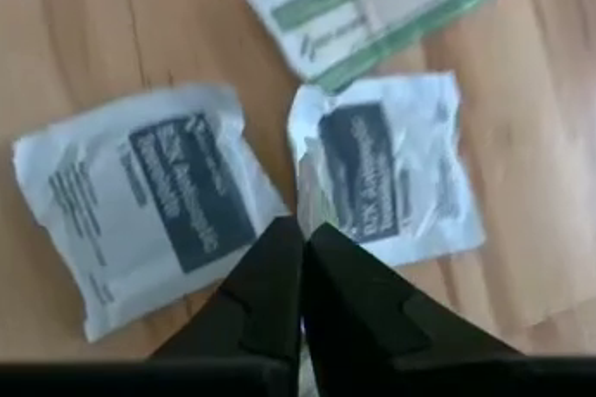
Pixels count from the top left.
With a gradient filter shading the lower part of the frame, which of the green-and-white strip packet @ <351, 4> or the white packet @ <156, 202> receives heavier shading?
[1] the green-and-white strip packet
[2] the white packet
2
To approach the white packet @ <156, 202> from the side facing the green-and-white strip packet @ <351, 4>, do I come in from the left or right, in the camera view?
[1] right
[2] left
1
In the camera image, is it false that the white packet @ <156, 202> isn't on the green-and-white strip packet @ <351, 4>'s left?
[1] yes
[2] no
1
